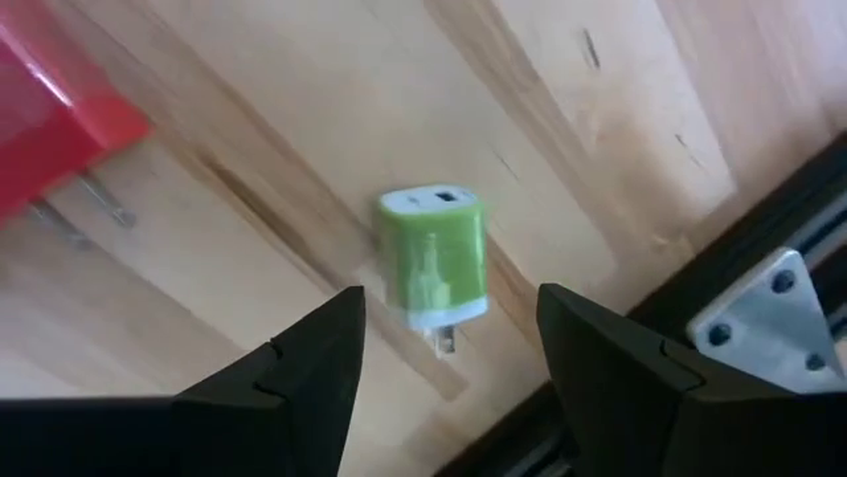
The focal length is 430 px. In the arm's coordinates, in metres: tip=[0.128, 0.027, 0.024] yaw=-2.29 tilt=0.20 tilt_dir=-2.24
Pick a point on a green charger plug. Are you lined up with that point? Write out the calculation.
Green charger plug: at (433, 259)
Going straight down, the gripper lands at: (447, 281)
Error right in the picture: about -0.005 m
Error up in the picture: about 0.007 m
Picture right, in the arm's axes = (cos(yaw), sin(yaw)) = (cos(-2.29), sin(-2.29)) = (-0.659, -0.752)
Picture up, in the arm's axes = (-sin(yaw), cos(yaw)) = (0.752, -0.659)
Move = error right * picture right + error up * picture up = -0.005 * (-0.659, -0.752) + 0.007 * (0.752, -0.659) = (0.009, -0.001) m
Goal = tip + move = (0.128, 0.027) + (0.009, -0.001) = (0.137, 0.026) m
Distance to move = sqrt(0.009^2 + (-0.001)^2) = 0.009 m
Lined up (within 0.02 m)? 0.009 < 0.02, so yes
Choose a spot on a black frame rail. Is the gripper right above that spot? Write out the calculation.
Black frame rail: at (715, 269)
Going straight down, the gripper lands at: (447, 281)
Error right in the picture: about 0.114 m
Error up in the picture: about -0.015 m (as if seen from straight overhead; perspective puts the point's pixel above the landing spot)
Picture right, in the arm's axes = (cos(yaw), sin(yaw)) = (cos(-2.29), sin(-2.29)) = (-0.659, -0.752)
Picture up, in the arm's axes = (-sin(yaw), cos(yaw)) = (0.752, -0.659)
Move = error right * picture right + error up * picture up = 0.114 * (-0.659, -0.752) + (-0.015) * (0.752, -0.659) = (-0.086, -0.076) m
Goal = tip + move = (0.128, 0.027) + (-0.086, -0.076) = (0.042, -0.049) m
Distance to move = sqrt((-0.086)^2 + (-0.076)^2) = 0.115 m
Lined up (within 0.02 m)? 0.115 >= 0.02, so no
